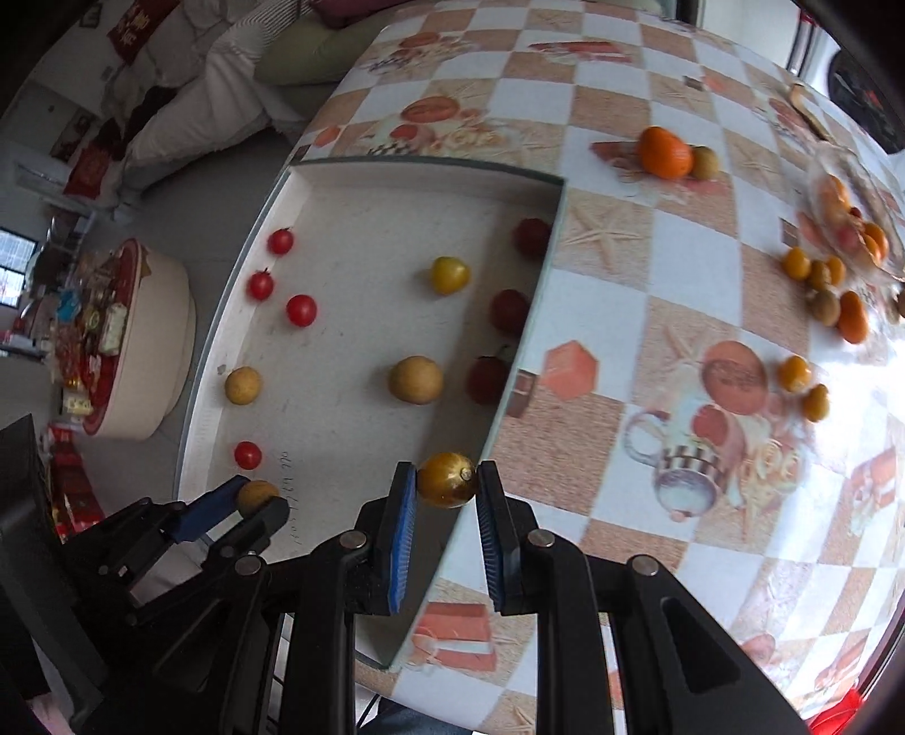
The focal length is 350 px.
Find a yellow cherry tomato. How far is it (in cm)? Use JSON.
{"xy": [447, 479], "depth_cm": 11.1}
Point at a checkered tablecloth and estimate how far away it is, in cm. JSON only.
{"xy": [651, 255], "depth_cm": 17.1}
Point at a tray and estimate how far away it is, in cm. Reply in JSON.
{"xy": [368, 238], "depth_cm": 22.0}
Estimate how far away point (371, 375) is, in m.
0.203
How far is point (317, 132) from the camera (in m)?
0.265
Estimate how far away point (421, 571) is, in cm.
18.2
